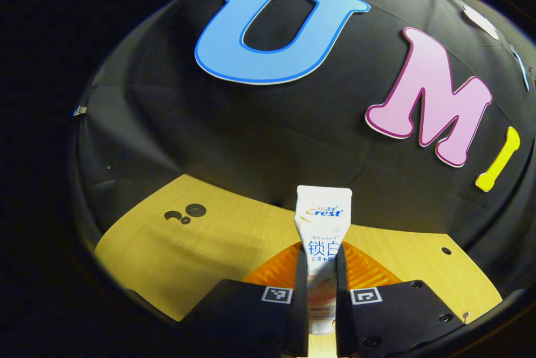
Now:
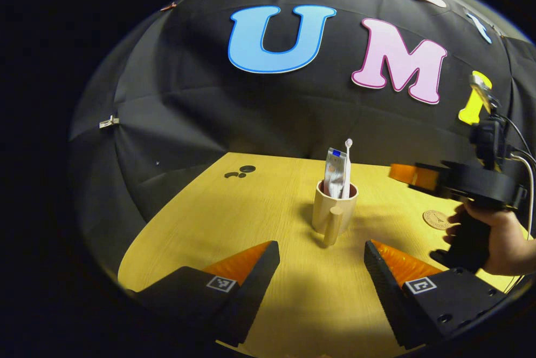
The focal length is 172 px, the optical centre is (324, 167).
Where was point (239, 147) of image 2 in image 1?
[198, 172]
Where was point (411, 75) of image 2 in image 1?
[446, 126]
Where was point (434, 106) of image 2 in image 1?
[457, 169]
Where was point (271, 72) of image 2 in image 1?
[244, 81]
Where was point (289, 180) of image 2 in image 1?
[242, 243]
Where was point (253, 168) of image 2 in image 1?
[204, 210]
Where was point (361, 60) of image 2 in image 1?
[388, 88]
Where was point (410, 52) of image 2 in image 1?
[454, 90]
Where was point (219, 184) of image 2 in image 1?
[156, 229]
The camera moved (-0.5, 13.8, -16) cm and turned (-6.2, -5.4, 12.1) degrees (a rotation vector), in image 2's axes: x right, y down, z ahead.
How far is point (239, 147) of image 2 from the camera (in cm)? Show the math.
Match in image 1: (198, 172)
Lens distortion: too large to triangulate
Depth ≈ 59.8 cm
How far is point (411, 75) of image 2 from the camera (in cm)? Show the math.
Match in image 1: (446, 126)
Lens distortion: too large to triangulate
Depth ≈ 43.4 cm
